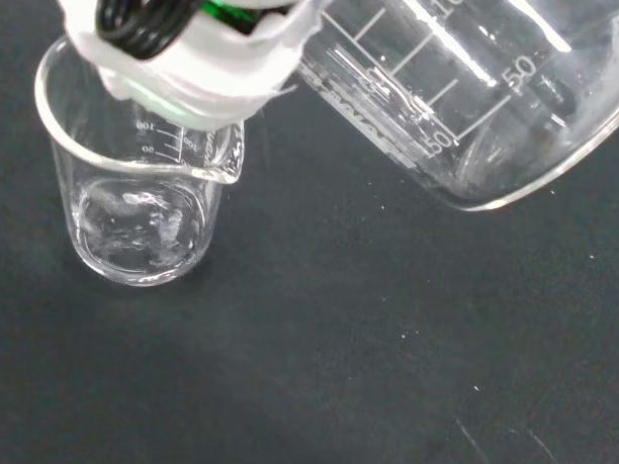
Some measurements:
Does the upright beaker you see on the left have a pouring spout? Yes, its rim has a pouring spout.
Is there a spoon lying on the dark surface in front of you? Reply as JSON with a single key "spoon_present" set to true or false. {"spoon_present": false}
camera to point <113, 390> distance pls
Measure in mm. Approximately 253mm.
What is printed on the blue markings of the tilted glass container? The markings are white, not blue.
